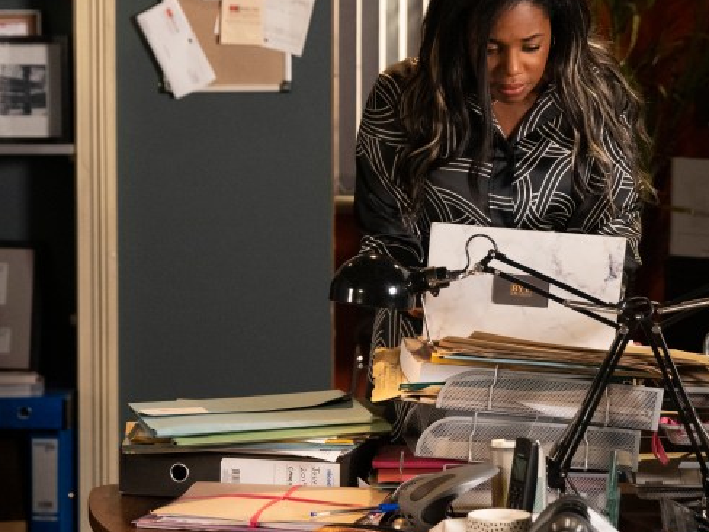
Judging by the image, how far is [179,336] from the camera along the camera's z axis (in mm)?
4117

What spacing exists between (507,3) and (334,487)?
0.82 meters

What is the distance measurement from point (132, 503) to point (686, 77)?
3845 mm

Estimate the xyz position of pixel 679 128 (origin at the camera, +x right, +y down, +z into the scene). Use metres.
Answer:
(1.20, -0.51, 6.05)

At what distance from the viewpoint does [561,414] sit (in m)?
2.16

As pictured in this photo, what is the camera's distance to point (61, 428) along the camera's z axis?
4022 mm

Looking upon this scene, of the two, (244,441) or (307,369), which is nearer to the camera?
(244,441)

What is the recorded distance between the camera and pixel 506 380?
219 centimetres

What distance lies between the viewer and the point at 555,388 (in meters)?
2.18

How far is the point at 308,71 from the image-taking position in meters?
4.07

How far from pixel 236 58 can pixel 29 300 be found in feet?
2.65

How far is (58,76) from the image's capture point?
13.2 ft

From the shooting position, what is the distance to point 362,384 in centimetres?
572

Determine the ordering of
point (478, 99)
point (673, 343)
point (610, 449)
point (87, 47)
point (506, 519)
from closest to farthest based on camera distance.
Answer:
1. point (506, 519)
2. point (610, 449)
3. point (478, 99)
4. point (87, 47)
5. point (673, 343)

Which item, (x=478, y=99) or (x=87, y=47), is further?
(x=87, y=47)

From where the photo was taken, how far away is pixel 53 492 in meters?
4.04

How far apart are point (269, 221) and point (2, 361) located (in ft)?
2.53

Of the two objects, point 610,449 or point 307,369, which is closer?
point 610,449

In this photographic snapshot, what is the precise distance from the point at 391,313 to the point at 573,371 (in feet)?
1.59

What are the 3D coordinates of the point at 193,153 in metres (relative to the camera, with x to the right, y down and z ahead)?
(-0.41, -0.29, 4.06)

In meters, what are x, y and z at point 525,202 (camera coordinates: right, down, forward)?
(0.27, -0.10, 2.59)

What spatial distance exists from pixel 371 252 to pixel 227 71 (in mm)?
1911

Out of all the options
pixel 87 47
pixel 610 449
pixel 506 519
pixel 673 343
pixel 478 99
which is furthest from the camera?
pixel 673 343
